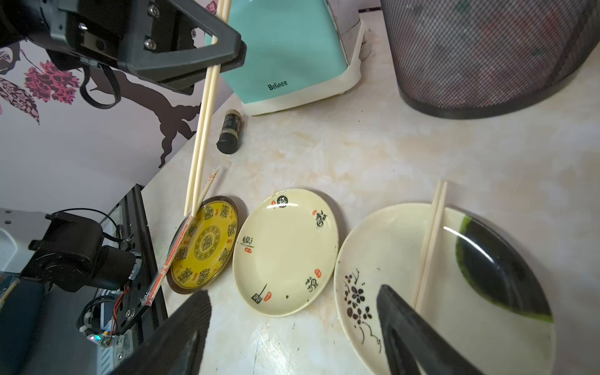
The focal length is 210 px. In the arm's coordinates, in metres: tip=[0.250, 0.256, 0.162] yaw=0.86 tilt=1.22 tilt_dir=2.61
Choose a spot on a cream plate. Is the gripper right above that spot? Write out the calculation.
Cream plate: at (286, 245)
Going straight down, the gripper lands at: (361, 338)
Offset right in the image ~ -0.081 m
Offset up in the image ~ 0.100 m
Image right, in the arm's axes = (cos(yaw), sin(yaw)) = (cos(0.86), sin(0.86)) = (0.652, 0.758)
Image up, in the arm's axes = (-sin(yaw), cos(yaw)) = (-0.758, 0.652)
Move = offset right * image right + offset up * image up = -0.081 * (0.652, 0.758) + 0.100 * (-0.758, 0.652) = (-0.129, 0.004) m
New position = tip + move = (0.250, 0.256) + (-0.129, 0.004) = (0.121, 0.260) m
Distance to move = sqrt((-0.129)**2 + 0.004**2) = 0.129 m
Lined up (within 0.02 m)? 0.129 >= 0.02, so no
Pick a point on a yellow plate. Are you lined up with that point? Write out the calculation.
Yellow plate: at (203, 255)
Going straight down, the gripper lands at: (361, 338)
Offset right in the image ~ -0.235 m
Offset up in the image ~ 0.114 m
Image right, in the arm's axes = (cos(yaw), sin(yaw)) = (cos(0.86), sin(0.86)) = (0.652, 0.758)
Image up, in the arm's axes = (-sin(yaw), cos(yaw)) = (-0.758, 0.652)
Move = offset right * image right + offset up * image up = -0.235 * (0.652, 0.758) + 0.114 * (-0.758, 0.652) = (-0.240, -0.104) m
New position = tip + move = (0.250, 0.256) + (-0.240, -0.104) = (0.010, 0.152) m
Distance to move = sqrt((-0.240)**2 + (-0.104)**2) = 0.262 m
Lined up (within 0.02 m)? 0.262 >= 0.02, so no
